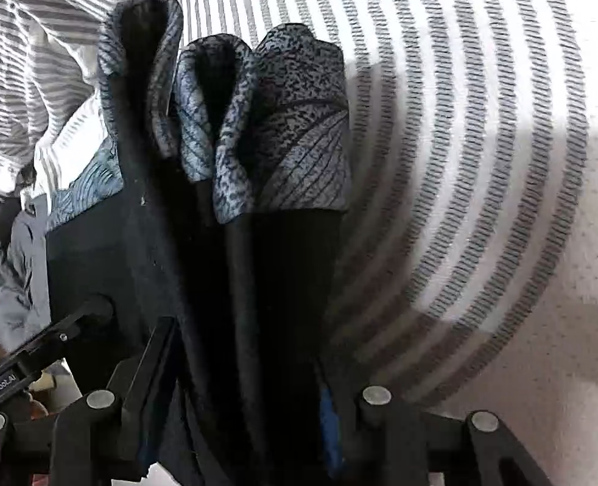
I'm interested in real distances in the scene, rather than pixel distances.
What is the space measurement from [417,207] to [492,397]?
0.280 feet

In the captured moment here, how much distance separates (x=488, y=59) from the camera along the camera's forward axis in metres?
0.119

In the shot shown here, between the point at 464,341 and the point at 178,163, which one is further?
the point at 464,341

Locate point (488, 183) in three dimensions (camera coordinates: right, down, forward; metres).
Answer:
(0.072, -0.021, 0.126)

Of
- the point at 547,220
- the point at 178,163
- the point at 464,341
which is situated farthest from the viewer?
the point at 464,341

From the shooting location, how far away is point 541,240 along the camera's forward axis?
4.53 inches

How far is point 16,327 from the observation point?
28.95 inches

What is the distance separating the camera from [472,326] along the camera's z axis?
136 millimetres

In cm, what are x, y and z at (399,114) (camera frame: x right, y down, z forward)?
(4.4, -5.3, 14.8)

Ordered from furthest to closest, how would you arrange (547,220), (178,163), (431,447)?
(547,220), (178,163), (431,447)

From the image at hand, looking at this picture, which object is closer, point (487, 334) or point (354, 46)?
point (487, 334)

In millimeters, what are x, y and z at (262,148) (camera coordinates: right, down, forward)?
(-10, -26, 100)

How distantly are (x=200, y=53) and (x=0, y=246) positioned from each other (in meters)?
1.020

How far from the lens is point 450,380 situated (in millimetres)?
143

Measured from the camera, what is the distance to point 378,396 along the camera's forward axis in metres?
0.082

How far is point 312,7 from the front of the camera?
173 mm

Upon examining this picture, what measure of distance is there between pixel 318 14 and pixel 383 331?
0.161m

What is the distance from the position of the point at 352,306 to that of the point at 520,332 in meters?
0.080

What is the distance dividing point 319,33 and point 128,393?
0.180m

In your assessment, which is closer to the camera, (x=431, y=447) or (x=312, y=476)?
(x=431, y=447)

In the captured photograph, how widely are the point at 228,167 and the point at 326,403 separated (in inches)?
2.39

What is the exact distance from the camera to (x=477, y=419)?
0.240ft

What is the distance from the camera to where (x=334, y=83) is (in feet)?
0.356
